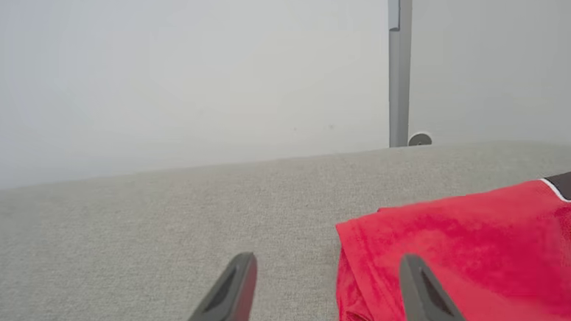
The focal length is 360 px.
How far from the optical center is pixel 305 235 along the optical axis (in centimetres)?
31.4

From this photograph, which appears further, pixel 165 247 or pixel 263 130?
pixel 263 130

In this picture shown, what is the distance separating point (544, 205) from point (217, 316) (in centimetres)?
22.8

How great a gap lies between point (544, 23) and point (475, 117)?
19.2cm

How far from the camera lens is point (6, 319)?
0.287m

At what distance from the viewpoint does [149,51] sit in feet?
2.055

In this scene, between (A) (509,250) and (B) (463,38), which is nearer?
(A) (509,250)

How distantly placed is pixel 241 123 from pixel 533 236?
1.743ft

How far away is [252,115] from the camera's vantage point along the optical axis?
66.3cm

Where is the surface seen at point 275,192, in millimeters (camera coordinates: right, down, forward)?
(-10, 34, 383)

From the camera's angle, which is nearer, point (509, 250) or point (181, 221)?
point (509, 250)

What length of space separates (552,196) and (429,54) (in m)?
0.491

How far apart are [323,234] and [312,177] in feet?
0.345

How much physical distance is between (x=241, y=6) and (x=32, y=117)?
43.4 centimetres

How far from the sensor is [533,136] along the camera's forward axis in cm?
70.7

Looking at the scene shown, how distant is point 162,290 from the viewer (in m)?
0.285

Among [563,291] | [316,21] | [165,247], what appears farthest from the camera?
[316,21]

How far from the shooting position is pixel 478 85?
67.0 cm

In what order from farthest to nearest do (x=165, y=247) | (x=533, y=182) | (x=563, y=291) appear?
(x=165, y=247), (x=533, y=182), (x=563, y=291)

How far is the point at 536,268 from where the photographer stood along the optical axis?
194 millimetres

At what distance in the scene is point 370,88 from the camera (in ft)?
2.032

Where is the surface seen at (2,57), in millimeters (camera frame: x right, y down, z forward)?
(-463, -168, 650)

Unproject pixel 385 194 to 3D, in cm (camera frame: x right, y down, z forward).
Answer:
(9.9, 3.4, 34.9)
